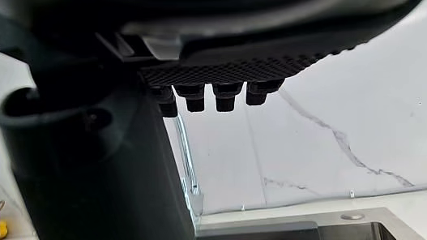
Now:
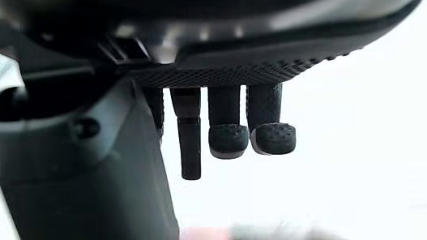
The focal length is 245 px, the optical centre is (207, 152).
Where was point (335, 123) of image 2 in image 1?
[417, 89]
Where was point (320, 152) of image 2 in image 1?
[399, 123]
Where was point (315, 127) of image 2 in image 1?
[394, 96]
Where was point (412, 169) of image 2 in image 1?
out of view
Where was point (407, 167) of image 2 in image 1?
out of view
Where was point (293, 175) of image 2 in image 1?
[369, 149]
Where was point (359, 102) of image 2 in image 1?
out of view
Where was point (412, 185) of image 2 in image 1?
out of view
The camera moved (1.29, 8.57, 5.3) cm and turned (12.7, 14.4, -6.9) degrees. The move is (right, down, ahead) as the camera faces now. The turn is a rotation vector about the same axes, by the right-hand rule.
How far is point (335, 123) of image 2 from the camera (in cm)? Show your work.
Same point in image 1: (417, 89)
Lens distortion: small
Without the rotation = (417, 89) rotated by (-12.7, -14.4, 6.9) degrees = (327, 168)
Parallax in y = 168 - 123 = 45 px
Pixels from centre = 168 - 152 = 16 px
Depth = (focal length * move down - pixels from centre * move ahead) / parallax = (245 * 8.57 - 16 * 5.3) / 45 = (2099.65 - 84.8) / 45 = 2014.85 / 45 = 44.8 cm
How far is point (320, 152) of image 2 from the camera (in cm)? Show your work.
Same point in image 1: (399, 123)
Lens distortion: small
Without the rotation = (399, 123) rotated by (-12.7, -14.4, 6.9) degrees = (314, 195)
Parallax in y = 195 - 152 = 43 px
Pixels from centre = 195 - 152 = 43 px
Depth = (focal length * move down - pixels from centre * move ahead) / parallax = (245 * 8.57 - 43 * 5.3) / 43 = (2099.65 - 227.9) / 43 = 1871.75 / 43 = 43.5 cm
